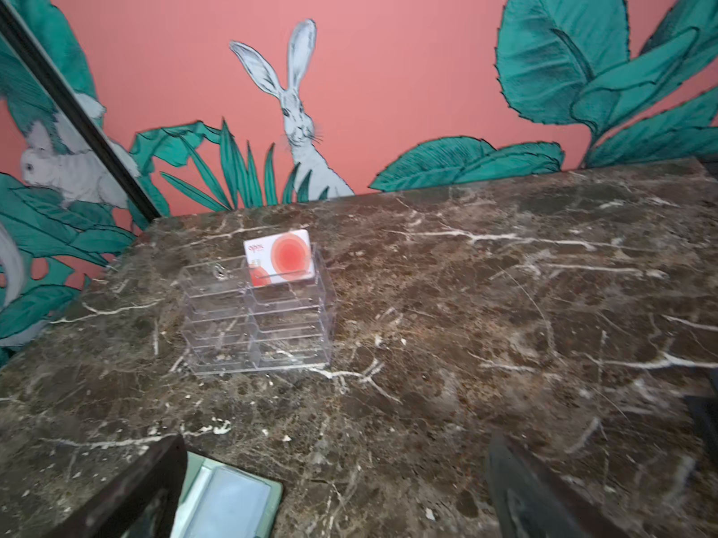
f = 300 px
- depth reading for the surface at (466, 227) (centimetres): 47.5
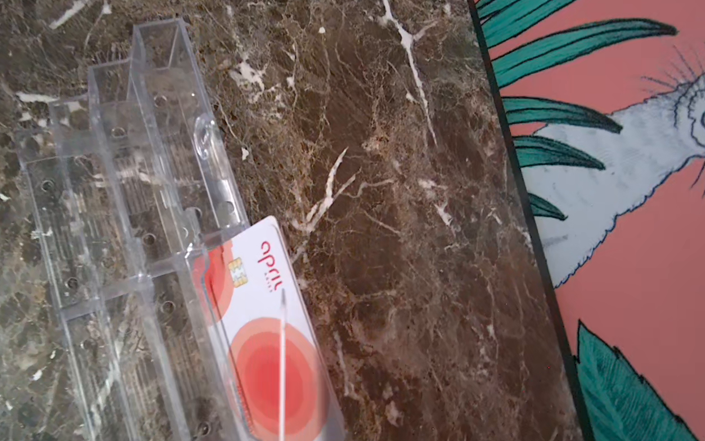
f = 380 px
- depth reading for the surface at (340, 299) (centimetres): 28.0
